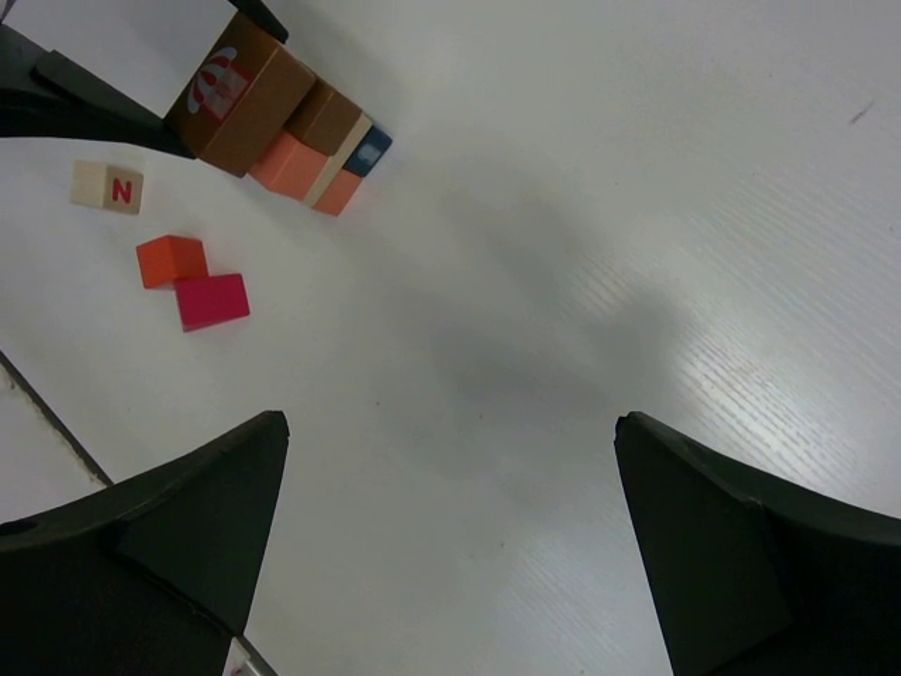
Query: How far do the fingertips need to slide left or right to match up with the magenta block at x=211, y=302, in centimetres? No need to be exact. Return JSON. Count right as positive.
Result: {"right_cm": -16}
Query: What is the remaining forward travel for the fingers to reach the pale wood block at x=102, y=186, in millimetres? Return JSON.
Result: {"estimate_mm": 242}
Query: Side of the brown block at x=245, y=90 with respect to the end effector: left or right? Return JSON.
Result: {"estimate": "left"}
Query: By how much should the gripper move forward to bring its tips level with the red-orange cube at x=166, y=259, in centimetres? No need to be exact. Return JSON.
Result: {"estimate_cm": 20}
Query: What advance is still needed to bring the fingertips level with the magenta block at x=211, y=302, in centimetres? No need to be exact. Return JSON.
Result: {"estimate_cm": 18}
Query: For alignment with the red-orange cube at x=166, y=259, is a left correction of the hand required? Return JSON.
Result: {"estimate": true}
